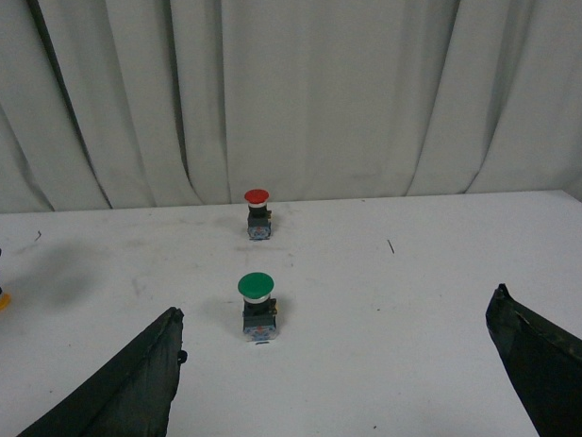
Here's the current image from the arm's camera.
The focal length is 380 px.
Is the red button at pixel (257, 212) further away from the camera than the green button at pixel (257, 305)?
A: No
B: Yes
B
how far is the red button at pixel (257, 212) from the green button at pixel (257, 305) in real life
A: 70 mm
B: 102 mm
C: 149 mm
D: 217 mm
D
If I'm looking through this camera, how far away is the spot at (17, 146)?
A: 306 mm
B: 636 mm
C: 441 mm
B
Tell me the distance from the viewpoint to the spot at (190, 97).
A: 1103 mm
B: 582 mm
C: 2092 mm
B
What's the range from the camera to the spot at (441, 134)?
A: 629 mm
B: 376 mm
A
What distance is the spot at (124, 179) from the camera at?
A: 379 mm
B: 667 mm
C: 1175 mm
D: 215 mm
B
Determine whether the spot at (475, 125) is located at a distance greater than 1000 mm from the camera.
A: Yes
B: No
B
